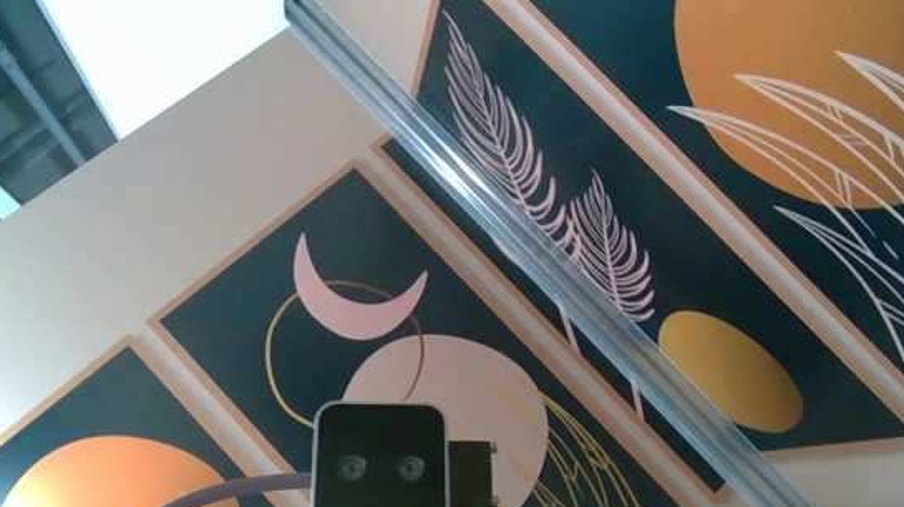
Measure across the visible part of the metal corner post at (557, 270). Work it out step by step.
True size ≈ 5.1 cm
Edges: (540, 287), (570, 258)
Size in pixels = √((570 - 540)² + (287 - 258)²) = 42 px
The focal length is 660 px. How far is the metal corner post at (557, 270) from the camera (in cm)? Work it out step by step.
Depth = focal length × true size / size in pixels = 660 × 5.1 / 42 = 80.1 cm
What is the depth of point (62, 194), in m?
0.761
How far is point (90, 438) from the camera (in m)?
0.716
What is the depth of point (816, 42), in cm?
41.5
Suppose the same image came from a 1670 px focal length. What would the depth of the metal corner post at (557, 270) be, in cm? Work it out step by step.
Depth = focal length × true size / size in pixels = 1670 × 5.1 / 42 = 202.8 cm
